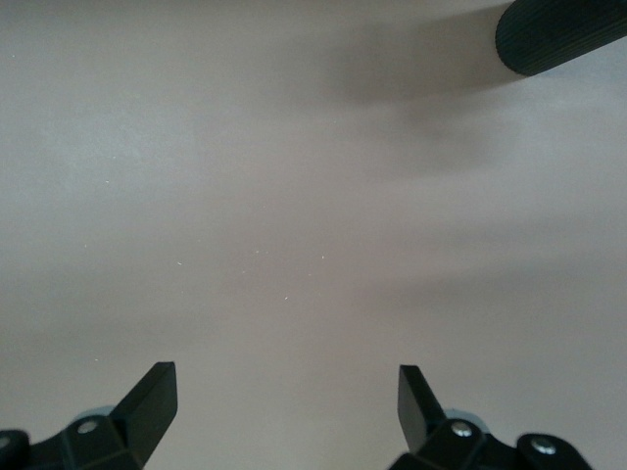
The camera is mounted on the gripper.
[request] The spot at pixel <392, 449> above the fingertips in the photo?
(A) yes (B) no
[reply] B
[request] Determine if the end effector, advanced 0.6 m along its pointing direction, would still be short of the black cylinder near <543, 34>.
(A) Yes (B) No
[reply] B
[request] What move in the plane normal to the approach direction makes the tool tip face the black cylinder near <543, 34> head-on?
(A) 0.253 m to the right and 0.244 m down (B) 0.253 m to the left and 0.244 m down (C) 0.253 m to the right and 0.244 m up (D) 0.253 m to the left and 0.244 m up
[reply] C
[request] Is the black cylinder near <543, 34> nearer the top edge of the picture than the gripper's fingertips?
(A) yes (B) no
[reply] A
